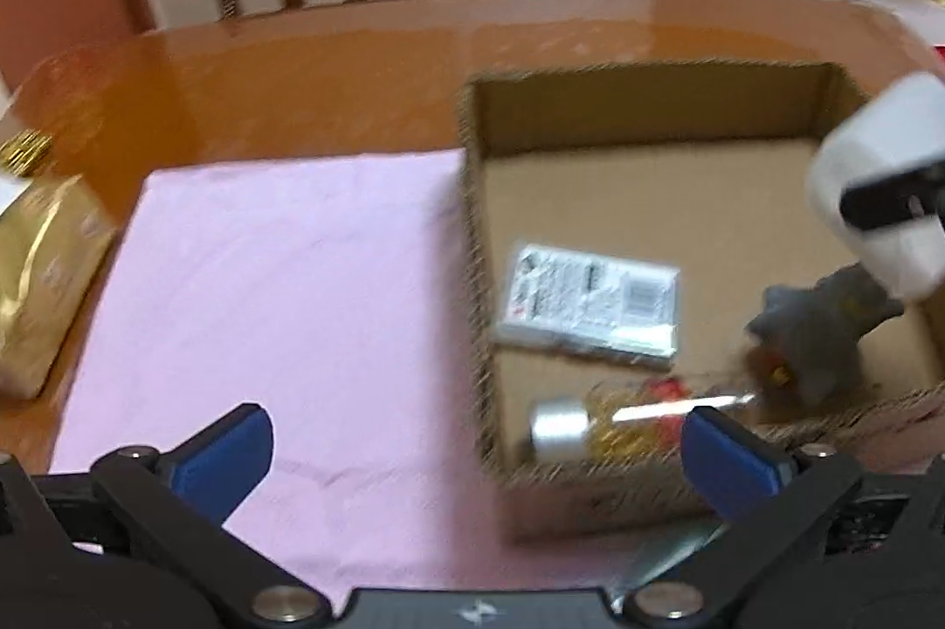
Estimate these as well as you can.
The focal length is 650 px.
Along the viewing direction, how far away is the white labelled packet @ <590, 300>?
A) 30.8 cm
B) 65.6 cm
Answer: A)
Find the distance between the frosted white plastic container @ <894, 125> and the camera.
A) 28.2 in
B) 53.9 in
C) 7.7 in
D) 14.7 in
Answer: C)
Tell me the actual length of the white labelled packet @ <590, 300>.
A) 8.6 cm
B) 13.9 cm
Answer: A)
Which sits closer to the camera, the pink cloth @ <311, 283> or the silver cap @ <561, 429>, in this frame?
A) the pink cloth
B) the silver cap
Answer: B)
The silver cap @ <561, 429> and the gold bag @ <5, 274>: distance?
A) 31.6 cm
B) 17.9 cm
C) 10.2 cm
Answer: A)
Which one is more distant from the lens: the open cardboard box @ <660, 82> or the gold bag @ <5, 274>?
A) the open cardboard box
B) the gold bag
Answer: A)
